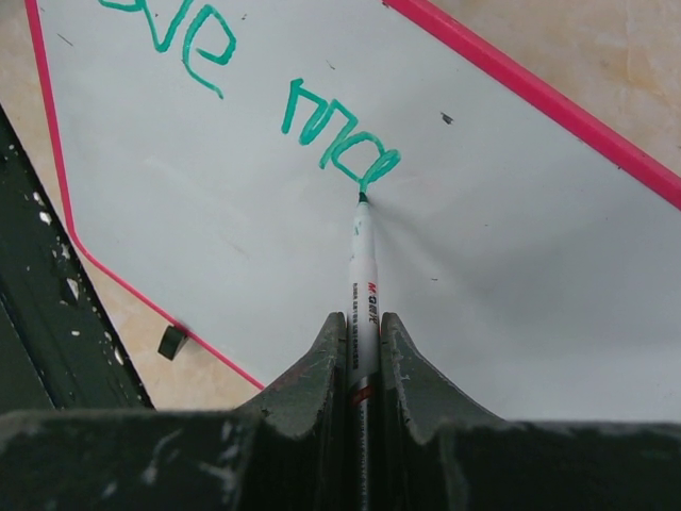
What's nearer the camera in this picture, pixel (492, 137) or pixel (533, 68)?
pixel (492, 137)
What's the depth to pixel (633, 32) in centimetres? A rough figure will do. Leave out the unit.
34
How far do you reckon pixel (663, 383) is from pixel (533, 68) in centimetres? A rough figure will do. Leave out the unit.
27
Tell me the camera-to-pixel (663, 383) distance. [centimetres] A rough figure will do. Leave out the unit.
16
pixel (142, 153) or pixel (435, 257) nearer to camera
pixel (435, 257)
